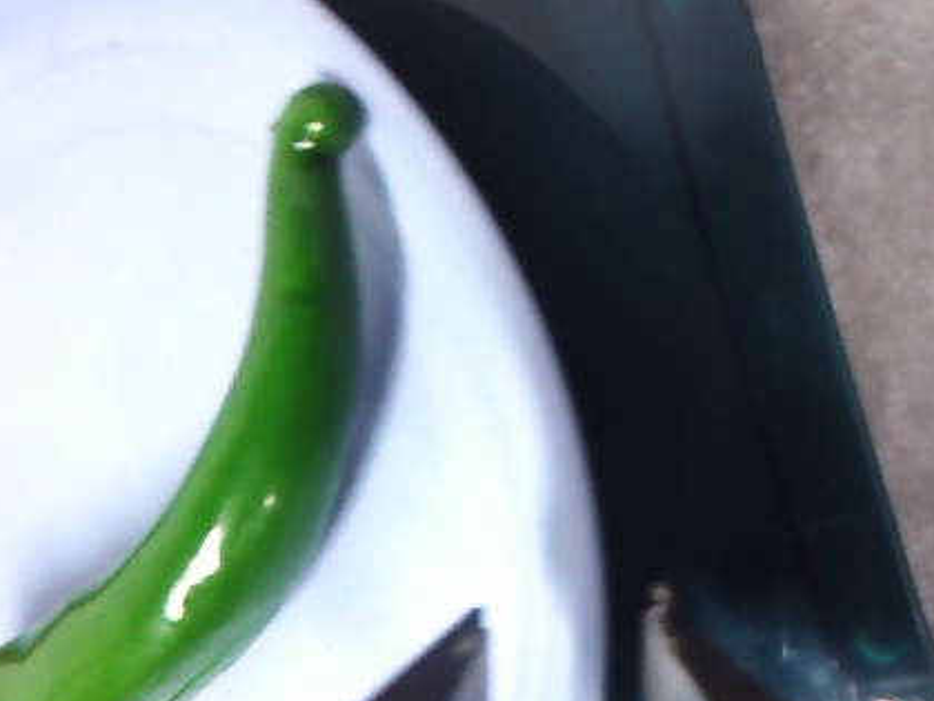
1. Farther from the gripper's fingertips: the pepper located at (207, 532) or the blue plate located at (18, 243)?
The blue plate.
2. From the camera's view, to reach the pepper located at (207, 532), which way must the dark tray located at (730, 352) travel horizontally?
Left.
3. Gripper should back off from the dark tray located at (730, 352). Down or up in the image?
Down.
